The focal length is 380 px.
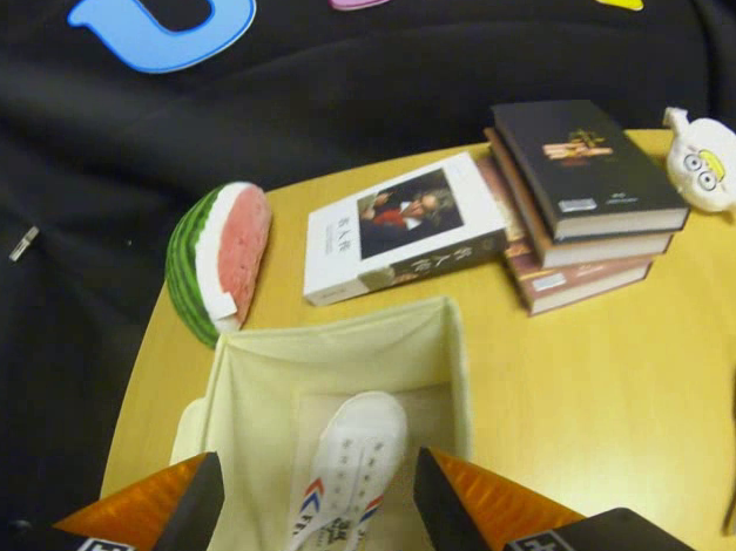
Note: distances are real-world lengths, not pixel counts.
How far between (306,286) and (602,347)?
37.9 centimetres

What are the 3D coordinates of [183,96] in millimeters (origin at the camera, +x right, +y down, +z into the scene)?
(-343, -416, 619)

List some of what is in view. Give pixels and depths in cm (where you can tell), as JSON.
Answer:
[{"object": "small plush toy", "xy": [711, 163]}, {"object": "storage box", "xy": [262, 402], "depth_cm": 34.8}, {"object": "worktop", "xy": [614, 390], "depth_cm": 32.8}, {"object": "white book", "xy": [403, 226], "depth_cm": 49.0}]

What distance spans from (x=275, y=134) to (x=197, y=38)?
11.18 inches

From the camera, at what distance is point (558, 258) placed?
0.391 m

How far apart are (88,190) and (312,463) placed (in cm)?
84.4

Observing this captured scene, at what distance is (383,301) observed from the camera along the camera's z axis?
1.648 feet

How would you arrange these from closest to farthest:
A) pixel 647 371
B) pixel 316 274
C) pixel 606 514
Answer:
pixel 606 514
pixel 647 371
pixel 316 274

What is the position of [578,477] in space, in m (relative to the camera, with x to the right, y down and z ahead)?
(0.213, 0.213, 0.282)

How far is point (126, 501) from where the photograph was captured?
0.082m

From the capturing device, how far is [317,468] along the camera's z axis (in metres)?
0.357

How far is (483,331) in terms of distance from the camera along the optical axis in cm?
42.9

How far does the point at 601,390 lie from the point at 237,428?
366 mm

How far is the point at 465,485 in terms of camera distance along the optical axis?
0.106 meters

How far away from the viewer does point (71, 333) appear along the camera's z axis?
73.8cm

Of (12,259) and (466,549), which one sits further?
(12,259)

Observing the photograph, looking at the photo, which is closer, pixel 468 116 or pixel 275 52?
pixel 275 52

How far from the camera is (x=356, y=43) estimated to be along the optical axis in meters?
0.573
